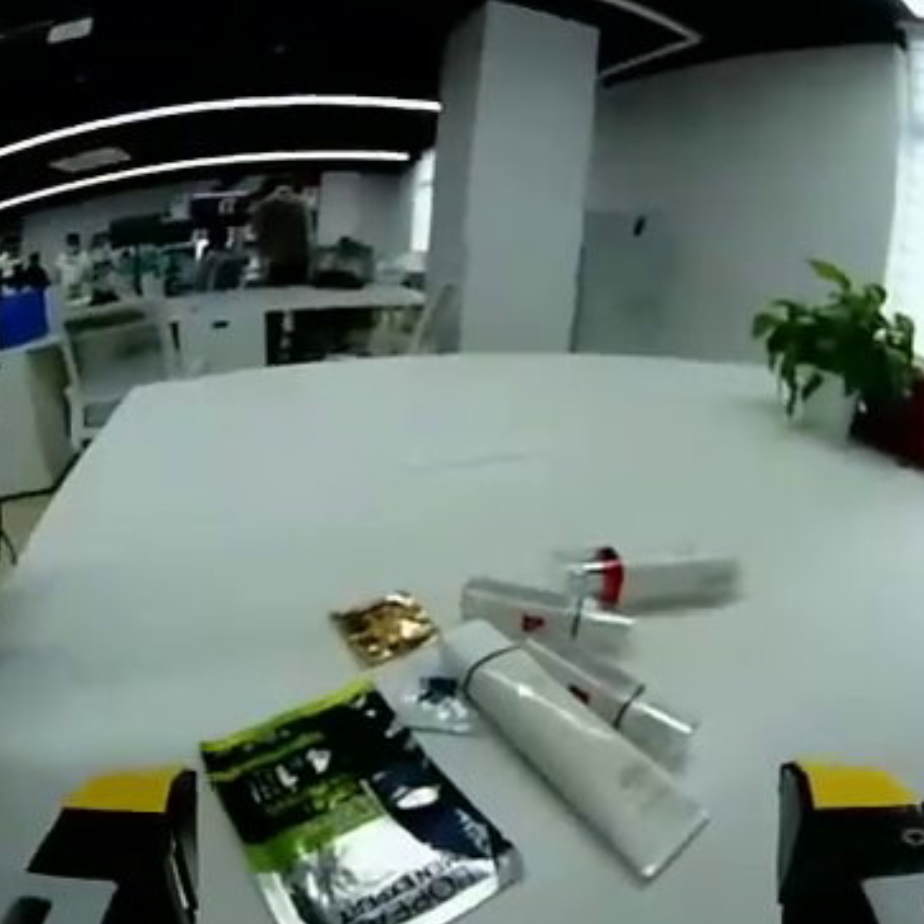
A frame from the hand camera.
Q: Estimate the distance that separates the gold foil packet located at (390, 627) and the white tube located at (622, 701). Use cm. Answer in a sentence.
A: The distance of the gold foil packet located at (390, 627) from the white tube located at (622, 701) is about 17.2 centimeters.
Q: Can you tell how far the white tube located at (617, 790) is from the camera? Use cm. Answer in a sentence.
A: Seen from the camera, the white tube located at (617, 790) lies at a depth of 25.5 centimeters.
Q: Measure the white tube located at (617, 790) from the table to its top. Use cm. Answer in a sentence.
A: The white tube located at (617, 790) rises 3.0 centimeters from the table.
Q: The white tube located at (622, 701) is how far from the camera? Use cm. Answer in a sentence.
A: The white tube located at (622, 701) sits 29.6 centimeters from the camera.
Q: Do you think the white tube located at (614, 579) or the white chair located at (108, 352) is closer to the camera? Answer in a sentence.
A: Between the white tube located at (614, 579) and the white chair located at (108, 352), the one more in the foreground is the white tube.
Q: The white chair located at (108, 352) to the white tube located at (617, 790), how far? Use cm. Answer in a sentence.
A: The distance of the white chair located at (108, 352) from the white tube located at (617, 790) is about 201.1 centimeters.
